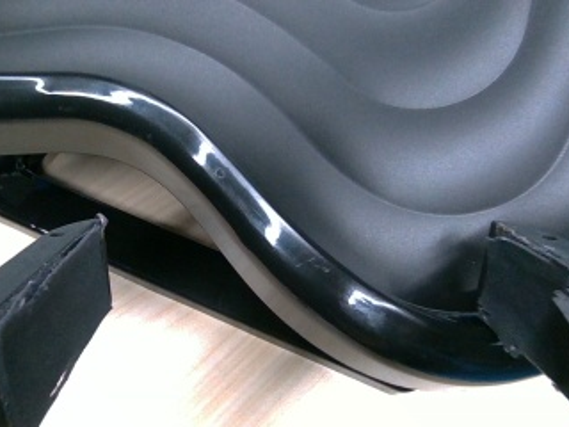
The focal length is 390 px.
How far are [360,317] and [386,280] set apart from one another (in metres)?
0.021

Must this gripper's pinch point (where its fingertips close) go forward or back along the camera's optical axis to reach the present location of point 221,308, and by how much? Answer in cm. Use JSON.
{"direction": "forward", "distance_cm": 6.8}

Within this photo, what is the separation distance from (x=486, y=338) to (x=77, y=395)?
16.4 cm

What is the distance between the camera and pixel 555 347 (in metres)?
0.072

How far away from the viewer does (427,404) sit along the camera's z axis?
7.35 inches

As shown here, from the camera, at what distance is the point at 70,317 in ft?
0.243

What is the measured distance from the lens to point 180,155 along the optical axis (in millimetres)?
78

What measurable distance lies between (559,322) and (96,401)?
0.172 metres

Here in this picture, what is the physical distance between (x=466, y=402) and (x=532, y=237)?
144mm

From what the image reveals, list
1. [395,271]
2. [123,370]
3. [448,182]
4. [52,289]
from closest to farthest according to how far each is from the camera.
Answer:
[52,289], [395,271], [448,182], [123,370]

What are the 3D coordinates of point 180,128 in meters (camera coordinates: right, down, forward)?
(-0.021, -0.017, 0.078)

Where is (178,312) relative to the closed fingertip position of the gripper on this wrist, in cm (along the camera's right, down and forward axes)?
(-5.4, 4.1, 7.4)

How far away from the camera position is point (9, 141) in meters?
0.083

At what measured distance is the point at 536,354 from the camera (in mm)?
76

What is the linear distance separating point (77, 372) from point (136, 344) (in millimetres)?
28

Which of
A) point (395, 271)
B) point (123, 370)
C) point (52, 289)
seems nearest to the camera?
point (52, 289)

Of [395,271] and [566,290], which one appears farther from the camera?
[395,271]

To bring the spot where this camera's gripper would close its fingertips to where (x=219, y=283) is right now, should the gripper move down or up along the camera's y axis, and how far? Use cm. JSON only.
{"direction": "down", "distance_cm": 2.7}

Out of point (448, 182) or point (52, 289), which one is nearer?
point (52, 289)

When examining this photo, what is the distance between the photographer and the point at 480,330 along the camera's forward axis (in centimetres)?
8.9

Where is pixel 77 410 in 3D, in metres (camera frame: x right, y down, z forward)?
(-0.090, 0.085, 0.160)

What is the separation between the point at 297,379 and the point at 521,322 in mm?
125

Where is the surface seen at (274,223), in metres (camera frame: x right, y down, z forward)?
(-0.002, 0.002, 0.080)

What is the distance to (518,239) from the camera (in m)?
0.081

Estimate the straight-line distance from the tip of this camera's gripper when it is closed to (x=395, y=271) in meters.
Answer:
0.031

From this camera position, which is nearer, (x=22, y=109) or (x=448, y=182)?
(x=22, y=109)

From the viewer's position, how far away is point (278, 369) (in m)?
0.183
